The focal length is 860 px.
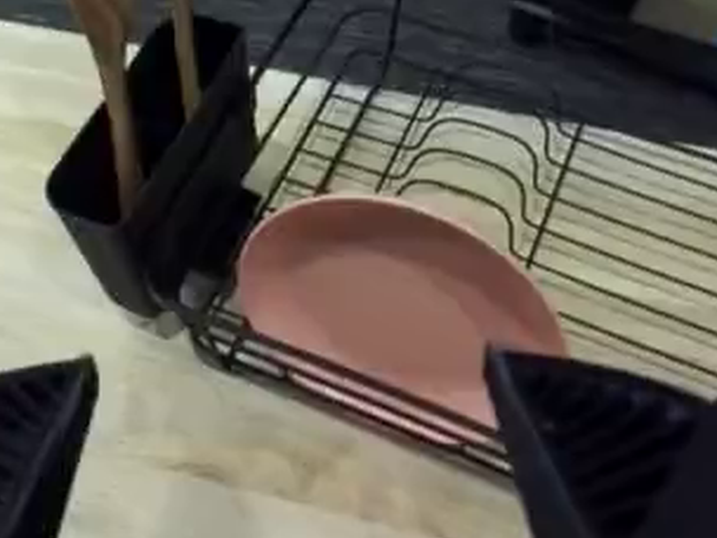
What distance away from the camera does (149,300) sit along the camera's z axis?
48.5cm

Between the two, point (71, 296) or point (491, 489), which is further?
point (71, 296)

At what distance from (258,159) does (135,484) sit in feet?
0.794

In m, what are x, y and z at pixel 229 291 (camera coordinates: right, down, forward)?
(-0.082, 0.014, 0.540)

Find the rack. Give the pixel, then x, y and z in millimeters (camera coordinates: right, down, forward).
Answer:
(647, 232), at (191, -24, 596)

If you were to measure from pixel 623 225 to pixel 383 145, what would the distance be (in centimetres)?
17.1

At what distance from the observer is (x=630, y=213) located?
604 millimetres

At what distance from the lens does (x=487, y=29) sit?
1.912 metres

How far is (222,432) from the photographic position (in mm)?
504

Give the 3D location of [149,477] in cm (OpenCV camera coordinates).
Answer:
(-12.1, 12.1, 48.8)

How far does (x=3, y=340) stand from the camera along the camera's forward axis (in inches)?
20.71

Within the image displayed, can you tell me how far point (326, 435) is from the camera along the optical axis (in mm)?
508

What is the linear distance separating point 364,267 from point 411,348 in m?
0.056

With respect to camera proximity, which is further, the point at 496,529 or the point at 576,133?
the point at 576,133

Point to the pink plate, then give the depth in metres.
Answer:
(399, 315), 0.459 metres

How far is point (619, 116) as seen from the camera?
179.4 cm

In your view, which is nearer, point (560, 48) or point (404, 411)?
point (404, 411)

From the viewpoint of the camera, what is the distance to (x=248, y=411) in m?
0.512

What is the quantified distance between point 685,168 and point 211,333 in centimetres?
35.6
